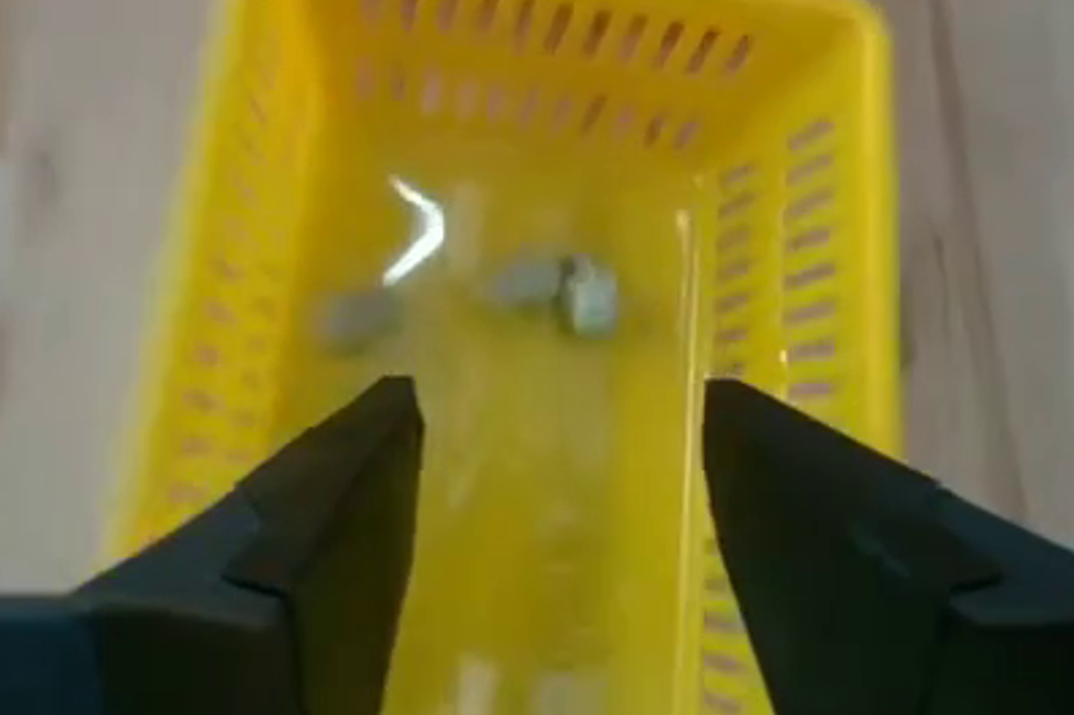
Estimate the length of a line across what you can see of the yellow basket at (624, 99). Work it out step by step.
Physical size ≈ 11.2 cm
Opposite edges: (166, 279), (892, 419)
Apparent size = √((892 - 166)² + (419 - 279)²) = 739 px
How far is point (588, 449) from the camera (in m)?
0.187
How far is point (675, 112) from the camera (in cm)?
18.7
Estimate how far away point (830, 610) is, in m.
0.075
